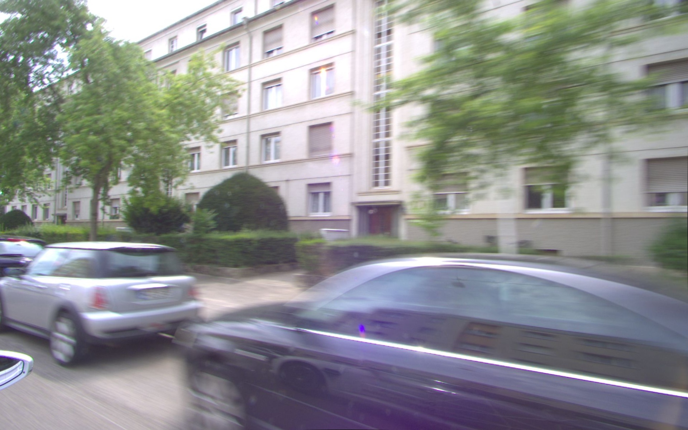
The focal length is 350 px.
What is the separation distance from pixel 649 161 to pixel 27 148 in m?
22.3

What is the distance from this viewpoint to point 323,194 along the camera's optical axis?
1868cm

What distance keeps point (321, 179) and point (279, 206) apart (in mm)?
4283

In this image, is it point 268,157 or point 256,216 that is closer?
point 256,216

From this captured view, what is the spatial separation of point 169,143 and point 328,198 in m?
8.38

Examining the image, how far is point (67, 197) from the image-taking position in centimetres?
3590

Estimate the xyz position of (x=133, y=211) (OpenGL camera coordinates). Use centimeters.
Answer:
(-1071, 50, -1786)

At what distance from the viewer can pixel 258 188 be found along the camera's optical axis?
1425 centimetres

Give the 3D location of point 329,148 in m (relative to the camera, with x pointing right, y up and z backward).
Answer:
(-0.76, 3.71, -18.44)

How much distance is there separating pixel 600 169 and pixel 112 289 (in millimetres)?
14286

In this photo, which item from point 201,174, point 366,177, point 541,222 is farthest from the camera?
point 201,174

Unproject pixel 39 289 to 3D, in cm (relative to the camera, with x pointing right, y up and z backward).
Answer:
(-398, -85, -460)

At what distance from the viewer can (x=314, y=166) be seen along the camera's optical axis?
18.7m

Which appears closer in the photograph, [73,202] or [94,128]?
[94,128]

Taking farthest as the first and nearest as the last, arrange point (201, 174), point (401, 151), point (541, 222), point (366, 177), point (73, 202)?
point (73, 202) → point (201, 174) → point (366, 177) → point (401, 151) → point (541, 222)

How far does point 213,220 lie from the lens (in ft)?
43.0

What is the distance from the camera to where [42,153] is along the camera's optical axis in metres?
12.6

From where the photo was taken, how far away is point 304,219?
1882cm

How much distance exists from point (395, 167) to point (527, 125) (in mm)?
11151

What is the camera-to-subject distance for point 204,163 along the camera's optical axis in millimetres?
23599

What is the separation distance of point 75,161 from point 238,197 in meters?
5.72

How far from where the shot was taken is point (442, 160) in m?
6.76

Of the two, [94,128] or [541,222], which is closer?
[94,128]
